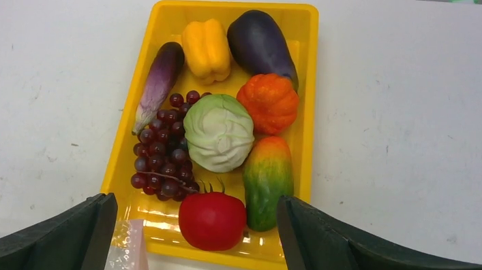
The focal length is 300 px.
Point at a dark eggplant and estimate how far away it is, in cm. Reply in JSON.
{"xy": [258, 45], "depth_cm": 40.7}
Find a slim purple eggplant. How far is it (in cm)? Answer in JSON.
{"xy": [168, 64], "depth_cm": 43.1}
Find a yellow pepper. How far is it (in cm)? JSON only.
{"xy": [204, 37], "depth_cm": 41.5}
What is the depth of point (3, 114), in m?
0.496
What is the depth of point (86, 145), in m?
0.457
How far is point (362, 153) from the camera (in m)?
0.403
